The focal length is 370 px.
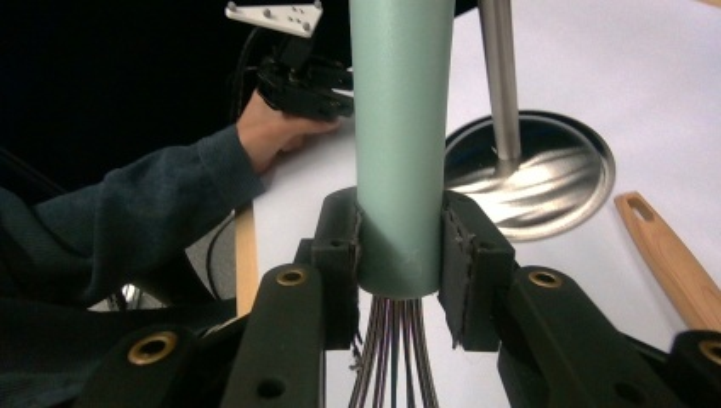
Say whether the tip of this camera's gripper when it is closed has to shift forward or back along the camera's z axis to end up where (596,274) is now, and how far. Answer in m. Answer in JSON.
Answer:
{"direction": "forward", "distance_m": 0.127}

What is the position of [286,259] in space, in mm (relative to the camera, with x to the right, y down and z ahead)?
(-68, 52, 341)

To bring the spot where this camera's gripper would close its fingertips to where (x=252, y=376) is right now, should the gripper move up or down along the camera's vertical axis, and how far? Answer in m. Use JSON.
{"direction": "down", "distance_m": 0.017}

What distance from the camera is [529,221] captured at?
27.6cm

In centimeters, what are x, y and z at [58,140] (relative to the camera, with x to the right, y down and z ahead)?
(-105.8, -22.2, 128.8)

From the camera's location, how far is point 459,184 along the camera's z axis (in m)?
0.321

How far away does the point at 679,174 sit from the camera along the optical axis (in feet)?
0.858

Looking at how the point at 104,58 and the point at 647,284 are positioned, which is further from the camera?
the point at 104,58

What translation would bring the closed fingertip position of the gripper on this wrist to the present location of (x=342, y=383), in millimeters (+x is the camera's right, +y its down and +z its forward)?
(-21, 117, 141)

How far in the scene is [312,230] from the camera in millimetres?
353

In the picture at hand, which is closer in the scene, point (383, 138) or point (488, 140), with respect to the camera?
point (383, 138)

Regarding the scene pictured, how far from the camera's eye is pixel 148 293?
0.516 m

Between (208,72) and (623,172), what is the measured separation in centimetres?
131.9

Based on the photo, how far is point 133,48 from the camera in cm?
117.4

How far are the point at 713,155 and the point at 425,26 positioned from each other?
29.9cm

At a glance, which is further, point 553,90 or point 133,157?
point 133,157

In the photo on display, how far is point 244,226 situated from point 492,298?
14.05 inches

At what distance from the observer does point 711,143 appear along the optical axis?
0.267m

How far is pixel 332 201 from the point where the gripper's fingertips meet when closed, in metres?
0.021

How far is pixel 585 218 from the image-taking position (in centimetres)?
26.3

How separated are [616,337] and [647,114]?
1.085ft

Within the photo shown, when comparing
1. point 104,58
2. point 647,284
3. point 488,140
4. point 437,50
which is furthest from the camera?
point 104,58

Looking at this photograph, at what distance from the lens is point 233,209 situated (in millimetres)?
418

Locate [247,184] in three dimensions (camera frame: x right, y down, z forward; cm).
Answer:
(-12.1, -2.0, 39.7)

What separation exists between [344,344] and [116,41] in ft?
4.636

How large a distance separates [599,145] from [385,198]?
0.924 feet

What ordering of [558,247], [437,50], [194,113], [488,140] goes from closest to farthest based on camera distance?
[437,50], [558,247], [488,140], [194,113]
